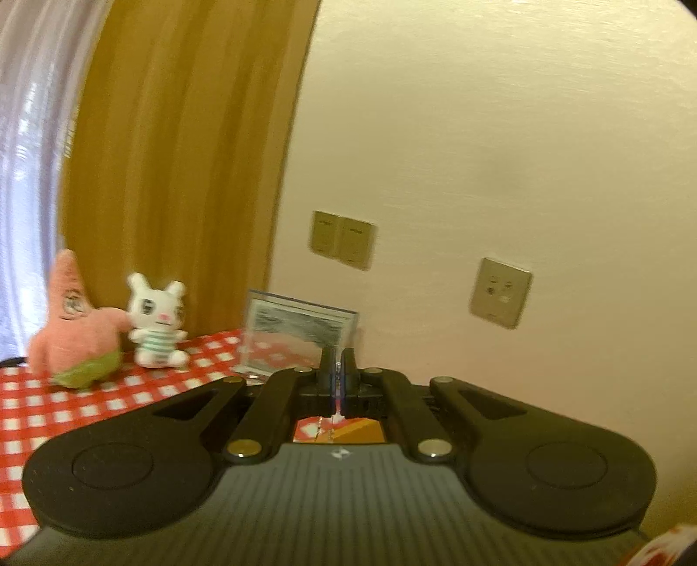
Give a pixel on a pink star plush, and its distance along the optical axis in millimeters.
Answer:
[72,318], 411 millimeters

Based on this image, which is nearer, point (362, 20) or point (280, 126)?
point (362, 20)

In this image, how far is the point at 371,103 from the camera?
1.916 feet

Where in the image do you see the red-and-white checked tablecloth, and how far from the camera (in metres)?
(109, 405), 0.419 metres

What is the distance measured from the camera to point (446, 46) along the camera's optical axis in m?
0.458

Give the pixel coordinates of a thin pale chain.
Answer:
(334, 418)

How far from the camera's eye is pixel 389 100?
0.555 meters

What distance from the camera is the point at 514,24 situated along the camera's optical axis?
0.365 meters

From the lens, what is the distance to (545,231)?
395 mm

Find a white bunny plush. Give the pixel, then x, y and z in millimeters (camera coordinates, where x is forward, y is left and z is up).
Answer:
(157, 322), at (544, 347, -92)

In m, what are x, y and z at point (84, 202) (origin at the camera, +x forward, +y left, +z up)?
(0.450, 0.469, 0.132)

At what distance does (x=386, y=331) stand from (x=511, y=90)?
1.578ft

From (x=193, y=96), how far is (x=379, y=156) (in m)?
0.402

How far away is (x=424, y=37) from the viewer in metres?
0.484

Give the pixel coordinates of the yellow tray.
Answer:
[362,431]

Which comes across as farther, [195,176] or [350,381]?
[195,176]

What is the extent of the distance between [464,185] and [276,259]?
50.3cm

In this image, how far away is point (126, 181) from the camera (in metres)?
0.502

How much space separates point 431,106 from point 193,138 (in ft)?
1.531

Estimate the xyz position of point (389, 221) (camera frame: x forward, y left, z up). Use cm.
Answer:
(58.0, -9.1, 9.7)

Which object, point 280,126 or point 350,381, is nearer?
point 350,381

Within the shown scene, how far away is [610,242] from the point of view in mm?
327
